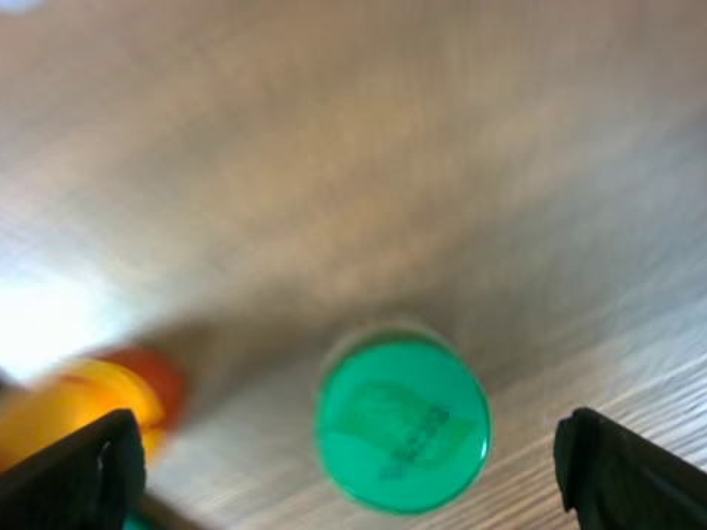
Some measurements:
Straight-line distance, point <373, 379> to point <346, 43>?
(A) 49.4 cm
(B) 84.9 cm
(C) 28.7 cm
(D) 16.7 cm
(D)
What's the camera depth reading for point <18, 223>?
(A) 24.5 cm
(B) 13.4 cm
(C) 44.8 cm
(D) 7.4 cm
(A)
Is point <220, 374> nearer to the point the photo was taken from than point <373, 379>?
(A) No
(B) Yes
(A)
